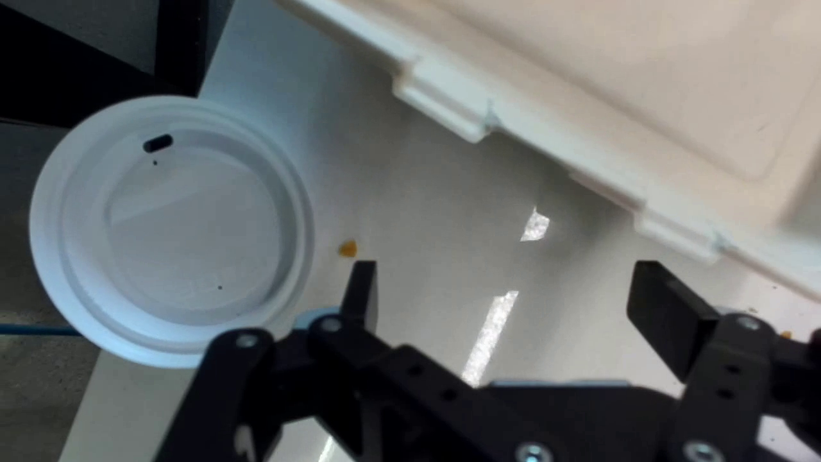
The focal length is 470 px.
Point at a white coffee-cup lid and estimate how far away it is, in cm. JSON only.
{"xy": [193, 221], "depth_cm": 17.7}
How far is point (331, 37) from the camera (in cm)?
17.5
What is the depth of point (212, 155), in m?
0.17
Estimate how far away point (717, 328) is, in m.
0.12
